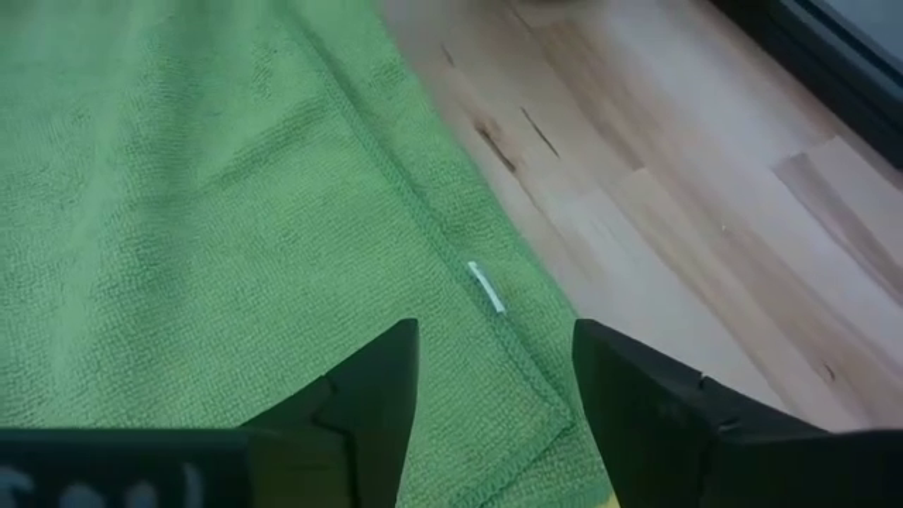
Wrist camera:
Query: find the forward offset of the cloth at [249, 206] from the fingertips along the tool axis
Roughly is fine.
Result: 8 centimeters
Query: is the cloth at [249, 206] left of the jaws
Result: Yes
